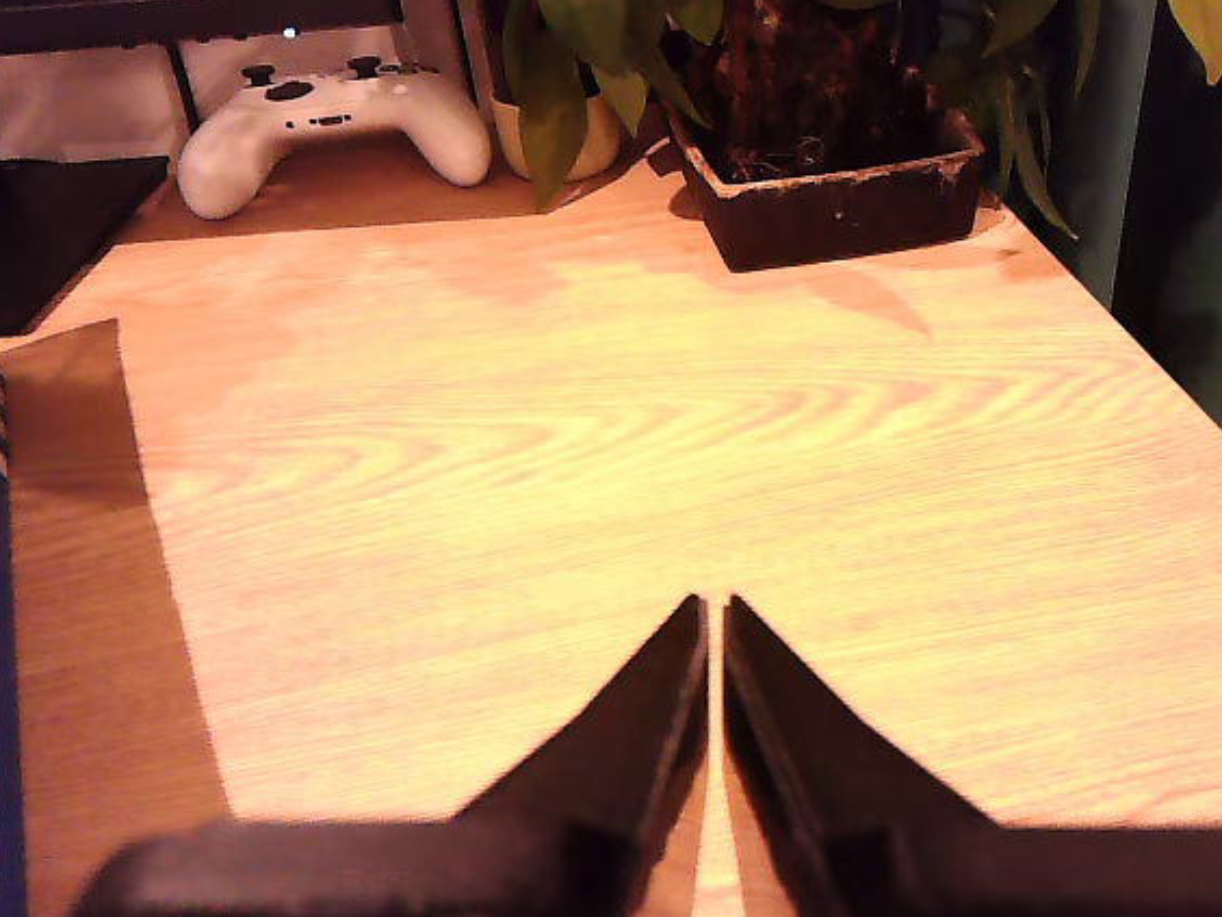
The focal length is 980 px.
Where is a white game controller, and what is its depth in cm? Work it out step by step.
Location: (274, 118)
Edges: (185, 148), (475, 110)
Apparent span = sqrt((475 - 185)^2 + (148 - 110)^2) = 292 px
True span: about 14.9 cm
Distance from the camera = focal length * true span / apparent span = 980 * 14.9 / 292 = 50.0 cm
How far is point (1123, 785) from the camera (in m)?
0.239
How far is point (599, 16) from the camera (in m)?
0.398
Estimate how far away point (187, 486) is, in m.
0.349
